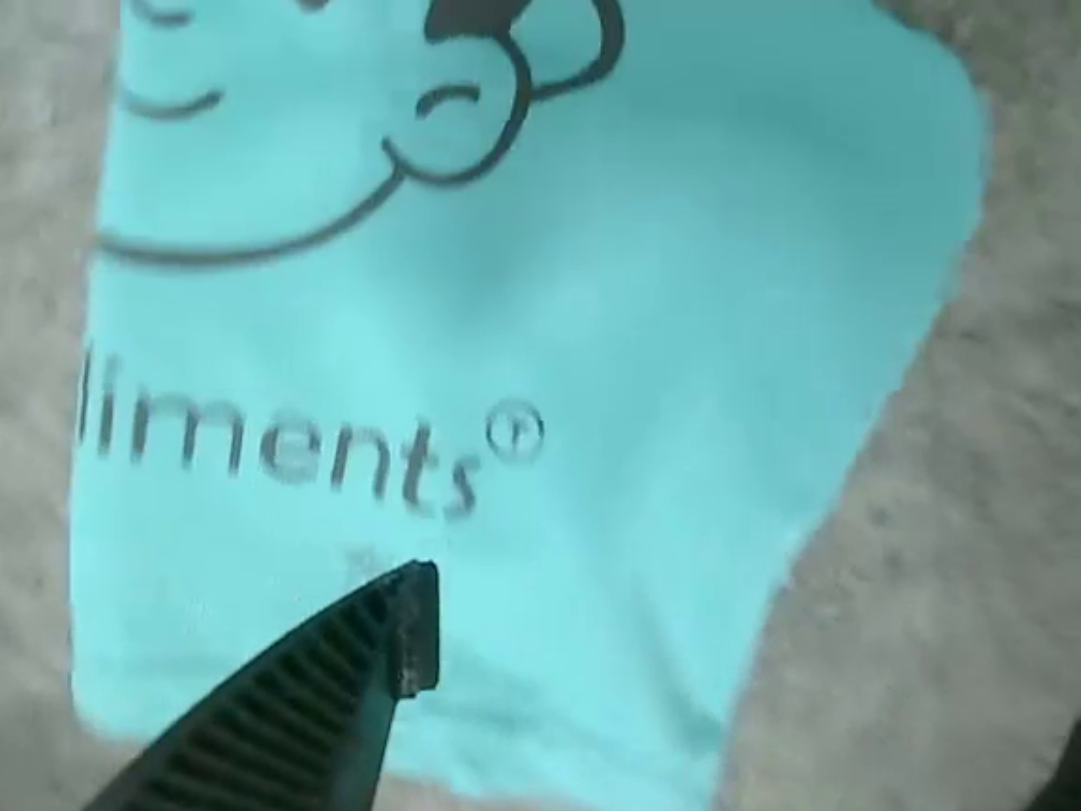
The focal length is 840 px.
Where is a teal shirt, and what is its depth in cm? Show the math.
Pixel: (545, 299)
Endpoints: (90, 334), (869, 427)
Size in pixels = √((869 − 90)² + (427 − 334)²) = 785 px
Physical size ≈ 17.2 cm
Distance = focal length × physical size ÷ size in pixels = 840 × 17.2 ÷ 785 = 18.4 cm
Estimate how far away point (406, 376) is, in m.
0.19
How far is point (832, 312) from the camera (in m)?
0.18
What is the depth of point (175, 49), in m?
0.17
